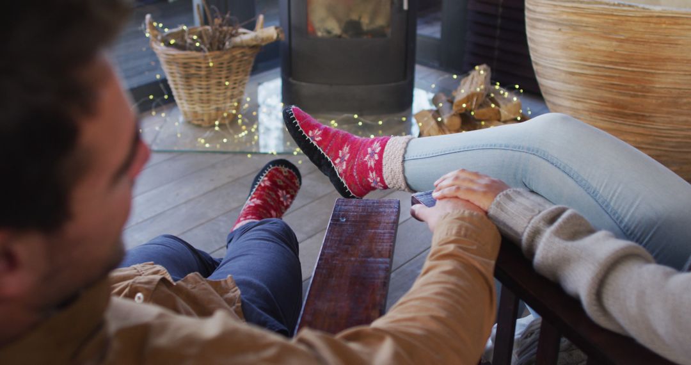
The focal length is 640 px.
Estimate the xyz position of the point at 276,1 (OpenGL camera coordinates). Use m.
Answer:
(-0.34, 0.87, -3.07)

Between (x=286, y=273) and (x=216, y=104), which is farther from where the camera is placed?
(x=216, y=104)

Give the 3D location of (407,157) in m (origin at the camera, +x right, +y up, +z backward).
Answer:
(0.12, 0.05, -1.27)

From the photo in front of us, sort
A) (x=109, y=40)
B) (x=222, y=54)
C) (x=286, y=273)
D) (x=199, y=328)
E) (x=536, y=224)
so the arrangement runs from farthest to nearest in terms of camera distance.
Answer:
(x=222, y=54) > (x=286, y=273) > (x=536, y=224) > (x=199, y=328) > (x=109, y=40)

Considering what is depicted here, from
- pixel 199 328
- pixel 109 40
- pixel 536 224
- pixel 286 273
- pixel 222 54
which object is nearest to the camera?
pixel 109 40

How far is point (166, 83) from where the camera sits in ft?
9.24

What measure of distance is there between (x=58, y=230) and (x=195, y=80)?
1963mm

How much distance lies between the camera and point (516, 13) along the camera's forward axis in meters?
2.76

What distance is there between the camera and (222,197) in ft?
6.73

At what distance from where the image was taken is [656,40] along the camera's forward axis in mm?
1741

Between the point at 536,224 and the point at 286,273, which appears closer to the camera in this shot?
the point at 536,224

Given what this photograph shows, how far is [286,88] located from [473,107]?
766 mm

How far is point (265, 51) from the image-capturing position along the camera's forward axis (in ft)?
10.3

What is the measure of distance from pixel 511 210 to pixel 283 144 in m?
1.62

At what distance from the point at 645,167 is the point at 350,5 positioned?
1.59 m

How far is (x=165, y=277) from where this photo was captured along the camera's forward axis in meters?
0.84

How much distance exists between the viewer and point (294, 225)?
6.26 ft

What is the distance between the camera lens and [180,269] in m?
1.12

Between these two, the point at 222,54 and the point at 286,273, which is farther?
the point at 222,54

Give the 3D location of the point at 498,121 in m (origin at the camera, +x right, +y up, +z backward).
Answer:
(0.56, 0.22, -2.34)

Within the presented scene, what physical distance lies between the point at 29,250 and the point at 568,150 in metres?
0.86

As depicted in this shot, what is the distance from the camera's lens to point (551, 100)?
211 centimetres

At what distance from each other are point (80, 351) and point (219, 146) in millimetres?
1912
